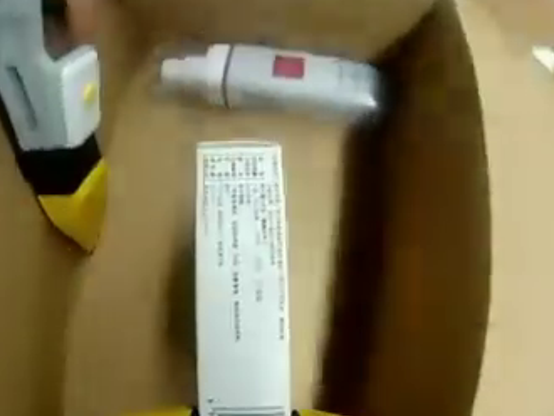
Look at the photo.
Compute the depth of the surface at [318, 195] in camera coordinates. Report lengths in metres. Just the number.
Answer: 0.185
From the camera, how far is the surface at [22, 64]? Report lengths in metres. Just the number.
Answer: 0.081
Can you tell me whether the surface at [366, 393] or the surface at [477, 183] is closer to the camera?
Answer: surface at [477, 183]
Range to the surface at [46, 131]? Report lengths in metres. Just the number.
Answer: 0.102
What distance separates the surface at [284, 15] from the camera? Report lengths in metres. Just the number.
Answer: 0.152
